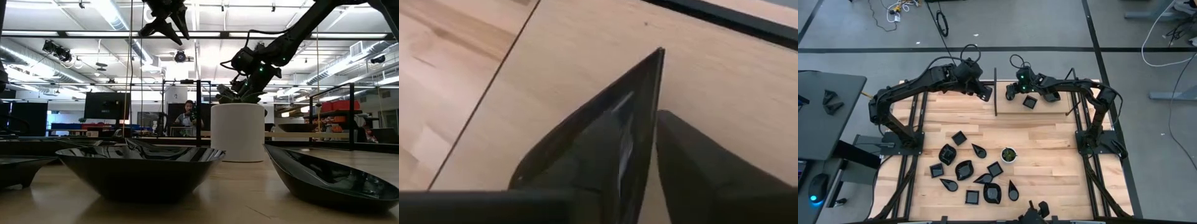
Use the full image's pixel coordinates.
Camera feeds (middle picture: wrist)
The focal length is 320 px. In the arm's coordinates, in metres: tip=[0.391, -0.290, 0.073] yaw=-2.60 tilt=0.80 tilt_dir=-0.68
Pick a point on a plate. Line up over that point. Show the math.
Plate: at (639, 128)
Spot straight below the gripper: (651, 133)
Offset right in the image: about -0.005 m
Offset up in the image: about 0.002 m
Image right, in the arm's axes = (cos(yaw), sin(yaw)) = (cos(-2.60), sin(-2.60)) = (-0.857, -0.516)
Image up, in the arm's axes = (-sin(yaw), cos(yaw)) = (0.516, -0.857)
Move = offset right * image right + offset up * image up = -0.005 * (-0.857, -0.516) + 0.002 * (0.516, -0.857) = (0.005, 0.001) m
New position = tip + move = (0.391, -0.290) + (0.005, 0.001) = (0.396, -0.289) m
Distance to move = sqrt(0.005^2 + 0.001^2) = 0.005 m
Already lined up (within 0.02 m)? 0.005 < 0.02, so yes
